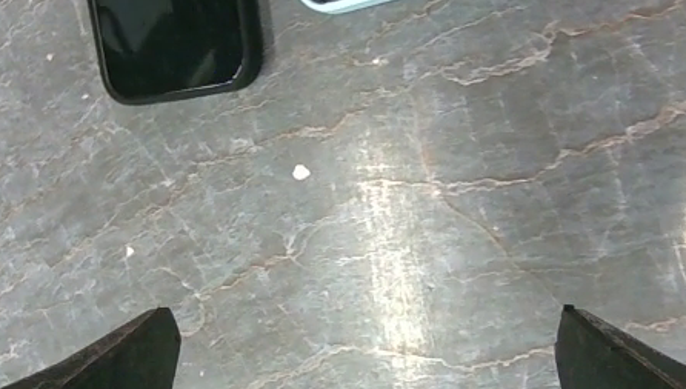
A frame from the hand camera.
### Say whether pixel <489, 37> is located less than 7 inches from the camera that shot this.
No

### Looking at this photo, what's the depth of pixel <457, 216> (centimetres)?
Around 25.4 centimetres.

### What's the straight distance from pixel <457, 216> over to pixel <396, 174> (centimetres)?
Around 2.9 centimetres, point to point.

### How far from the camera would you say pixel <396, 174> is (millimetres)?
It's about 262 millimetres away.

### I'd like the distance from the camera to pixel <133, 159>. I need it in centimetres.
30.8 centimetres or so.

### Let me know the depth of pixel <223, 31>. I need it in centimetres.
I'd say 27.0 centimetres.

